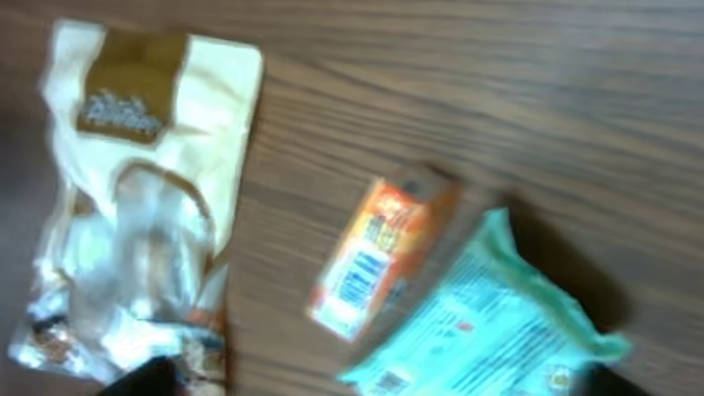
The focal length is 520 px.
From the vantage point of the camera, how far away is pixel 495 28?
0.736 ft

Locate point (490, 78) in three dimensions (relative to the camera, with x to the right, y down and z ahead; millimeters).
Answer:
(62, -53, 229)

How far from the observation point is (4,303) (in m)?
0.422

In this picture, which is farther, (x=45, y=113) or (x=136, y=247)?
(x=45, y=113)

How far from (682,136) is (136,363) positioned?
0.311m

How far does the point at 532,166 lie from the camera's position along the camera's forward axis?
0.228 metres

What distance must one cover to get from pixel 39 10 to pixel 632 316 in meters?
0.386

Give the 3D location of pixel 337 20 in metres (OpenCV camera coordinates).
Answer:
(-0.007, -0.087, 0.256)

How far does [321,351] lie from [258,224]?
0.263 feet

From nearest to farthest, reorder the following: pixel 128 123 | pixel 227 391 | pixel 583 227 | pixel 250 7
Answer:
pixel 583 227 < pixel 250 7 < pixel 128 123 < pixel 227 391

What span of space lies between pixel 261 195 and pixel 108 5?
15.0 centimetres

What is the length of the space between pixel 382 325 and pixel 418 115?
0.367 feet

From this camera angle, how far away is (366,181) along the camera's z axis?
0.265 metres

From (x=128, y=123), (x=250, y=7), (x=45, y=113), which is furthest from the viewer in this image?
(x=45, y=113)

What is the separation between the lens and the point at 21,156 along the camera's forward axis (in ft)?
1.246

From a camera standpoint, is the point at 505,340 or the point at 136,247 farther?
the point at 136,247

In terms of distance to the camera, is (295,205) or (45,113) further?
(45,113)

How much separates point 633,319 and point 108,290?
0.950 ft

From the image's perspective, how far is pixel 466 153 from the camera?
0.787 ft

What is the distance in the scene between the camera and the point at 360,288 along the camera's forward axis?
21.7 cm

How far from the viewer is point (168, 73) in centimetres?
28.9

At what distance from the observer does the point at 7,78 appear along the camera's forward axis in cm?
37.1

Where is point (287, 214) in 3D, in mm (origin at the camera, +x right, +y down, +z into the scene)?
(-35, 9, 290)
